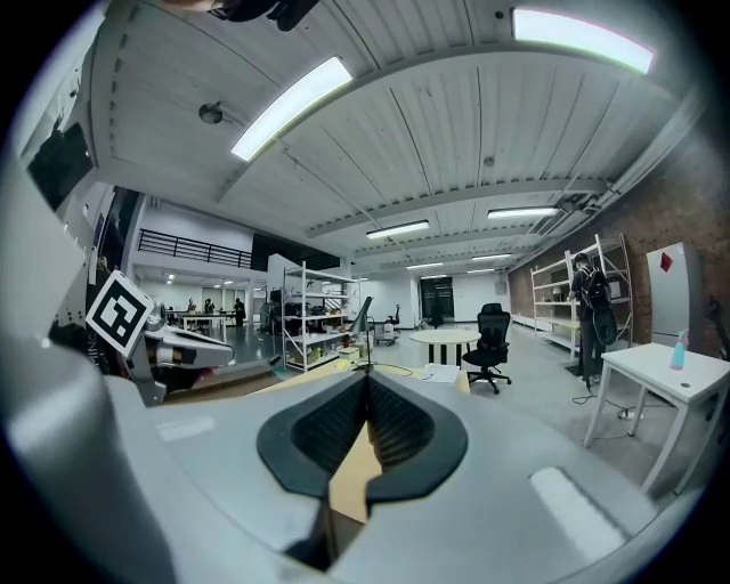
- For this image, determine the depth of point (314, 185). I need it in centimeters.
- 208.5 cm.
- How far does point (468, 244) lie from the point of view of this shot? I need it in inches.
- 166.7 in.
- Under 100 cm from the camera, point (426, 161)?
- No.
